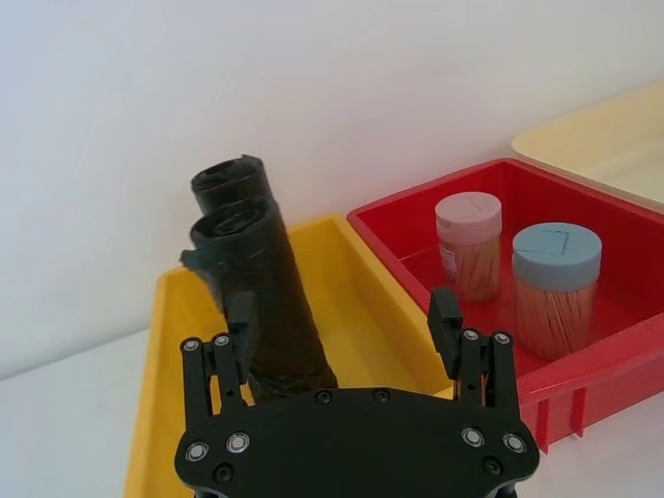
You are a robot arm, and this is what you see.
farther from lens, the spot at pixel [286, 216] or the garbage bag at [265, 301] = The spot at pixel [286, 216].
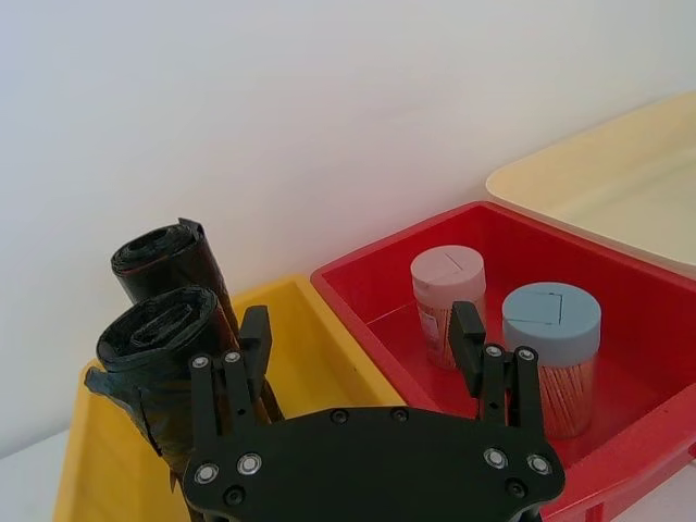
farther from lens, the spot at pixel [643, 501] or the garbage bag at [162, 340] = The spot at pixel [643, 501].
